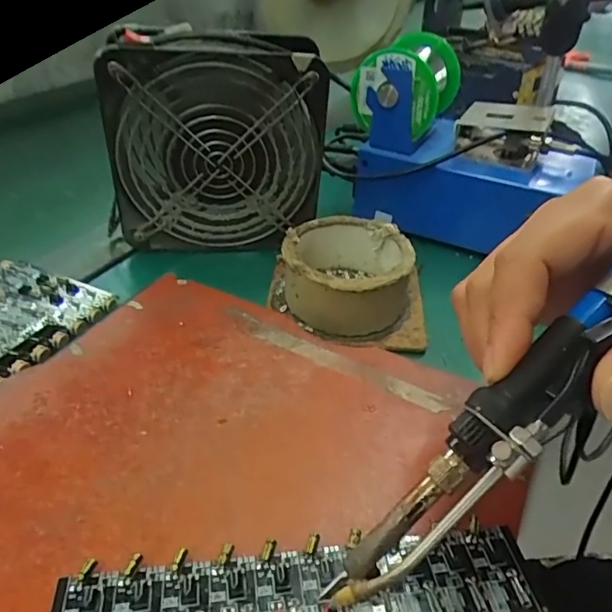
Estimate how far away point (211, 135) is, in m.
0.36
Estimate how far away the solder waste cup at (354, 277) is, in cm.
36.8
